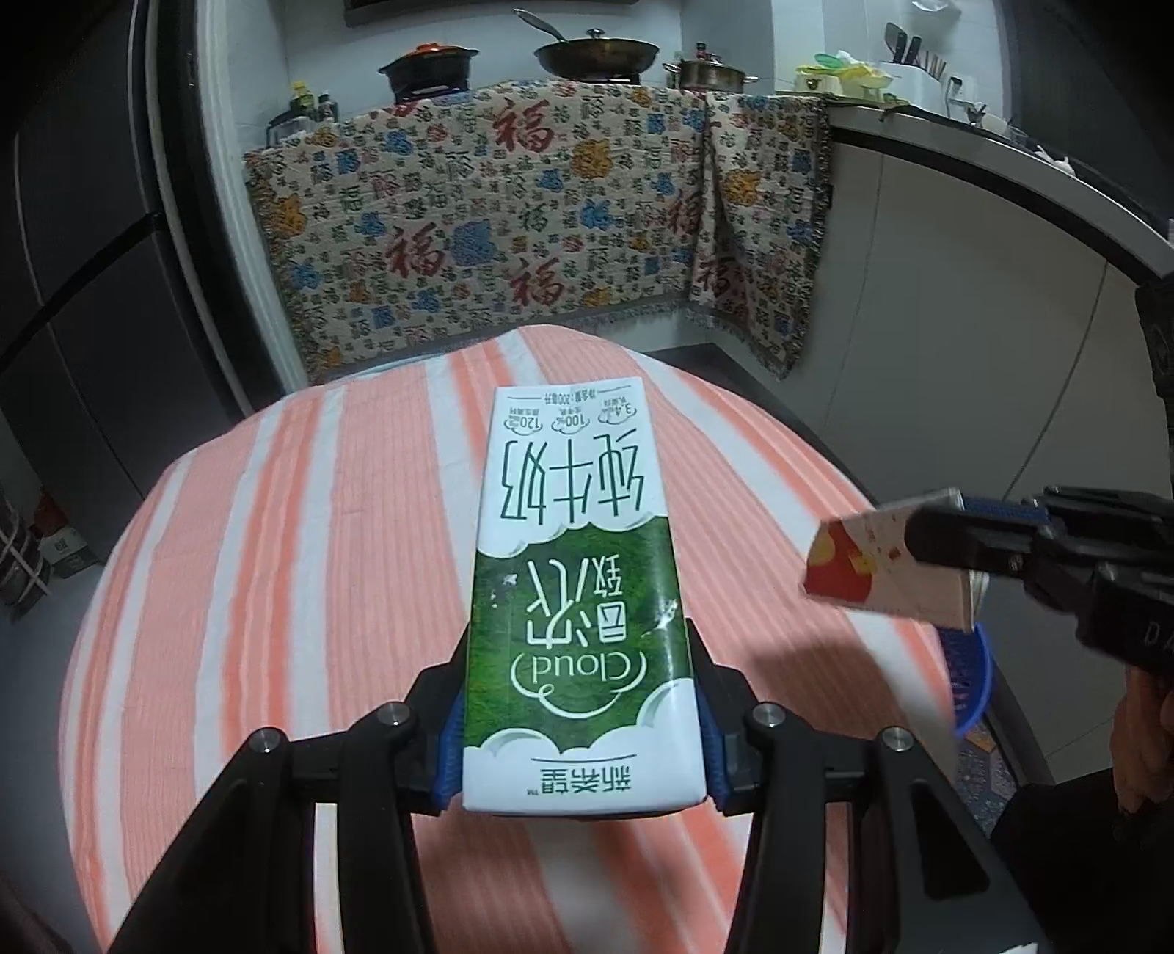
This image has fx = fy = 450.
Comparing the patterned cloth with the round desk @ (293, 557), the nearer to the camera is the round desk.
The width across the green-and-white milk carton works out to 46 mm.
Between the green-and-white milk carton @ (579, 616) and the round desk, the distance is 257 mm.
